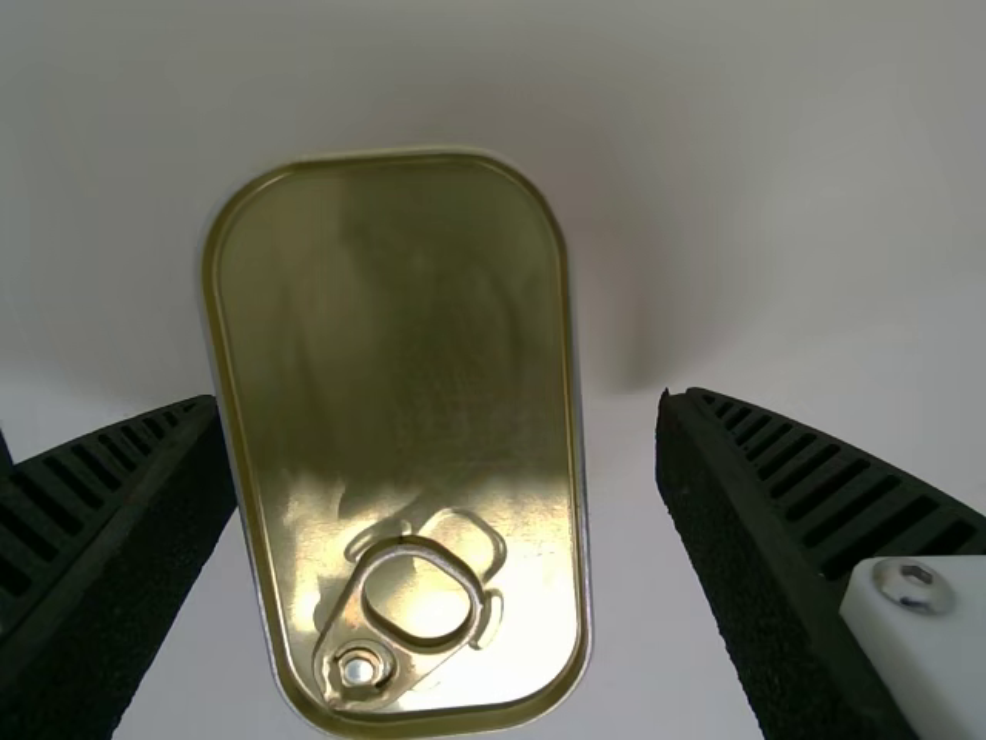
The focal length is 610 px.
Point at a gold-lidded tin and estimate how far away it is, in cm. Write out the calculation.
Pixel: (385, 338)
Edge pixels: (231, 462), (579, 428)
Size in the image = √((579 - 231)² + (462 - 428)²) = 350 px
True size ≈ 5.6 cm
Distance from the camera = focal length · true size / size in the image = 610 · 5.6 / 350 = 9.8 cm
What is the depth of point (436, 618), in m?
0.106
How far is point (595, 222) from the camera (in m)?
0.138
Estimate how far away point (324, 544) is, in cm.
10.1
